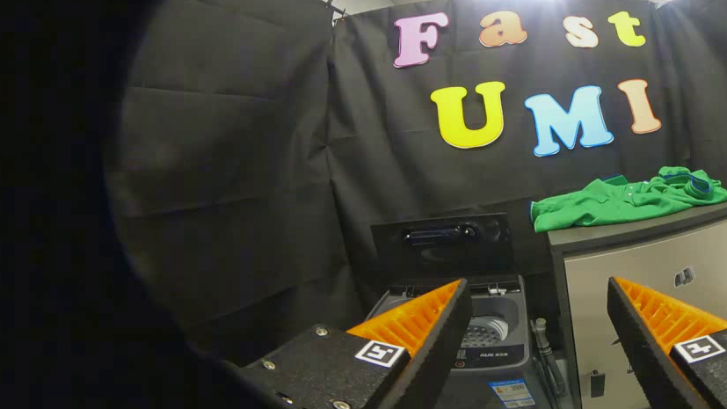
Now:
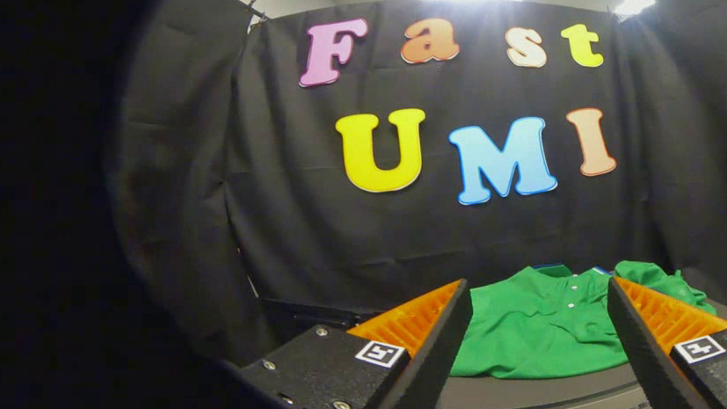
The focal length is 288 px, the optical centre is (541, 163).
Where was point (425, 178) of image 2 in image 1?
[506, 135]
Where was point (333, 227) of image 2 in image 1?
[428, 178]
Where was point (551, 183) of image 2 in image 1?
[608, 137]
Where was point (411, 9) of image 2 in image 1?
[482, 3]
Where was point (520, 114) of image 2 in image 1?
[581, 84]
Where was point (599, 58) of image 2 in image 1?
[641, 39]
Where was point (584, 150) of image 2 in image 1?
[634, 113]
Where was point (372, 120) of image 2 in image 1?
[461, 91]
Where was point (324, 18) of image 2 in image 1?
[407, 12]
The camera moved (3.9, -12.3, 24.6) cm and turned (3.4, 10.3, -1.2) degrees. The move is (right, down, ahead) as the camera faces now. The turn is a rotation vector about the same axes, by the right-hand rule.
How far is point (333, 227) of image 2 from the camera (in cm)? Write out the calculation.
Same point in image 1: (428, 178)
Lens distortion: too large to triangulate
Depth by eye: about 74.7 cm
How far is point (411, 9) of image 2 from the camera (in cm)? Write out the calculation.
Same point in image 1: (482, 3)
Lens distortion: too large to triangulate
Depth by eye: about 98.0 cm
